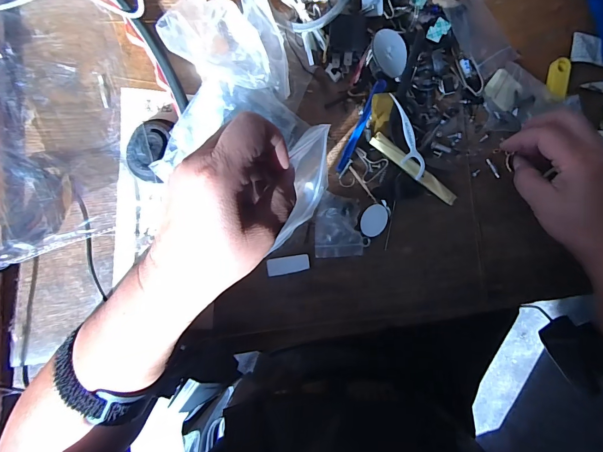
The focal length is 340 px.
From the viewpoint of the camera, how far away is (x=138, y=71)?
299 millimetres

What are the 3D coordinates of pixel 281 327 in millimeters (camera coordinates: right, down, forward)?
(-16, 88, 302)

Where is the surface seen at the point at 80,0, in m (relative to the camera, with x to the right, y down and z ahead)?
(-0.165, -0.171, 0.280)

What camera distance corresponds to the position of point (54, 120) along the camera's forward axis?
30.3cm

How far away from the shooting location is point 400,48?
0.914ft

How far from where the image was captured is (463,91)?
0.297m

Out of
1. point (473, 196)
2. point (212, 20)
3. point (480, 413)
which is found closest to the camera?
point (212, 20)

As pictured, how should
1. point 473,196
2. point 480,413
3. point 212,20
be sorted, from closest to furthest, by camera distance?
point 212,20 → point 473,196 → point 480,413

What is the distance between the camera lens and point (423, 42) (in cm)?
28.9

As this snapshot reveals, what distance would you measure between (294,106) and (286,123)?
20mm

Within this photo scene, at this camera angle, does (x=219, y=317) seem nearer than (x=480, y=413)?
Yes

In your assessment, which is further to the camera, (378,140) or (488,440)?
(488,440)

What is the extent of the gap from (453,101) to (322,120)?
0.121 meters

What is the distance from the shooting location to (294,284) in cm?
30.1

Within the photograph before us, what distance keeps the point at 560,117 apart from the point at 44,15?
0.411 m

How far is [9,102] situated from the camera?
290 millimetres

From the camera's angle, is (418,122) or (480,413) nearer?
(418,122)

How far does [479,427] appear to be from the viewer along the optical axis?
3.445ft

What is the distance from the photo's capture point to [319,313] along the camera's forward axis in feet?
0.981

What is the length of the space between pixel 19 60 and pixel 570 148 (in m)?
0.417

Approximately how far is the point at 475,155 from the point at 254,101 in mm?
201

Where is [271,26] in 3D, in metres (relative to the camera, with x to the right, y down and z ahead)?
(-0.023, -0.161, 0.283)

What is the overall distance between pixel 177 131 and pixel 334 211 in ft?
0.434
